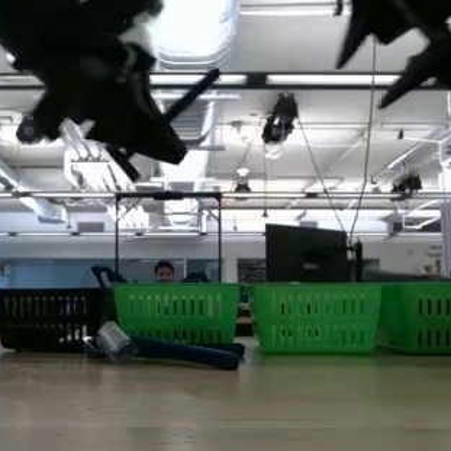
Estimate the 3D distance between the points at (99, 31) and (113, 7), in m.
0.019
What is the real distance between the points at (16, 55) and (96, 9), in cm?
7.1
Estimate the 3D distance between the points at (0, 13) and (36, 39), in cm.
3.0
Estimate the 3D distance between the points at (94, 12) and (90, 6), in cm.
0.6
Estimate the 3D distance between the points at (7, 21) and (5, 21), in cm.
0.2
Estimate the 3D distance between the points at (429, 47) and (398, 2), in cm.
5.4
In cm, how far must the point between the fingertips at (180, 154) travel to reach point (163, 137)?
2.4
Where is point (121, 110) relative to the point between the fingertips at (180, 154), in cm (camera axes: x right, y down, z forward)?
-4.6, -2.8, -2.5
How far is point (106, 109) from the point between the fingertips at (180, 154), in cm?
7.4
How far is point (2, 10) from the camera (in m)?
0.336
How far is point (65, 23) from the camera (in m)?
0.334
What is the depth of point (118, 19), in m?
0.331
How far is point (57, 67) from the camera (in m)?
0.284
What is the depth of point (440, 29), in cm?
43.2
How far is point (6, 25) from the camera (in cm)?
34.1
